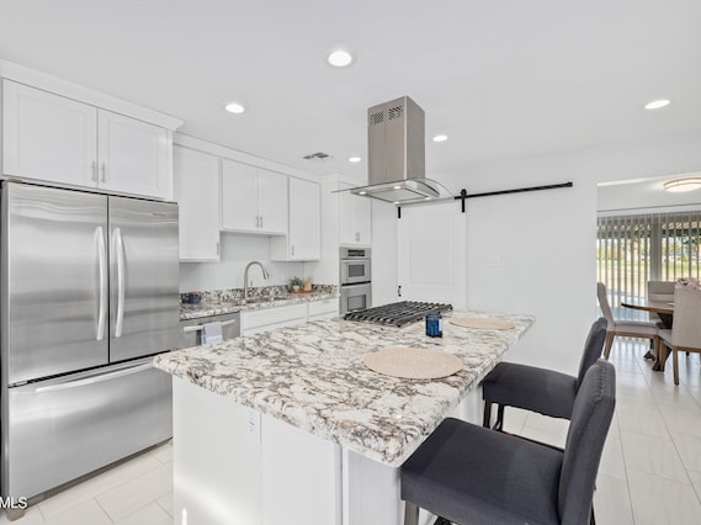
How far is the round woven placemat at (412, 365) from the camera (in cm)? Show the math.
Edge pixels: (363, 360), (463, 367)
Actual size ~ 37.3 cm
Size in the image = sqrt((463 - 363)**2 + (367 - 360)**2) = 100 px
Focal length ~ 340 px
Distance from the camera = focal length * actual size / size in the image = 340 * 37.3 / 100 = 126.8 cm
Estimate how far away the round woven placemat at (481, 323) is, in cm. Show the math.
Edge pixels: (449, 321), (513, 325)
Actual size ~ 37.9 cm
Size in the image = sqrt((513 - 449)**2 + (325 - 321)**2) = 64 px
Distance from the camera = focal length * actual size / size in the image = 340 * 37.9 / 64 = 201.3 cm
